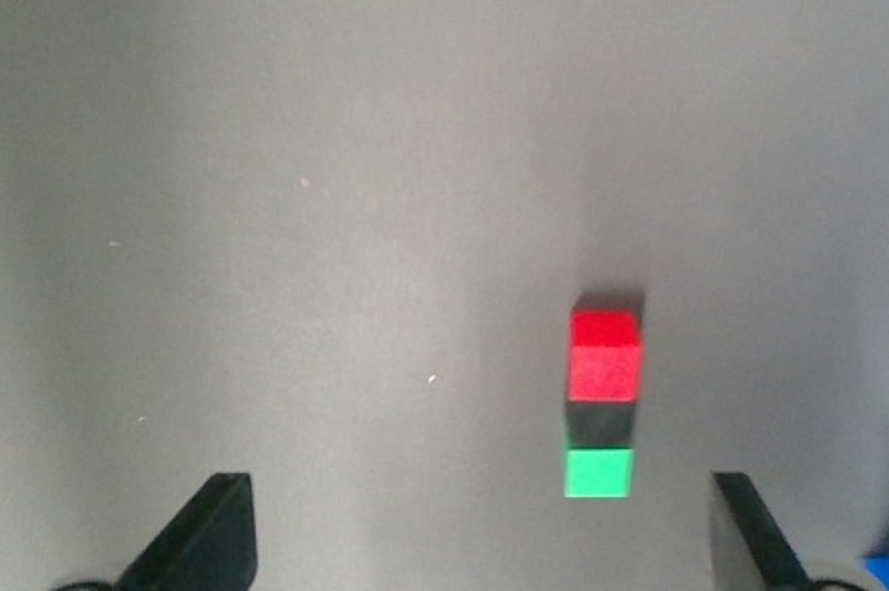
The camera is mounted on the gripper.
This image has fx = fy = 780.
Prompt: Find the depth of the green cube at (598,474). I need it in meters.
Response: about 0.437 m

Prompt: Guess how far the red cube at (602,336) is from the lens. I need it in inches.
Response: about 15.8 in

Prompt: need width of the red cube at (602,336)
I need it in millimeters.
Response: about 36 mm

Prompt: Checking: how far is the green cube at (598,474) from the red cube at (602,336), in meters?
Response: about 0.090 m

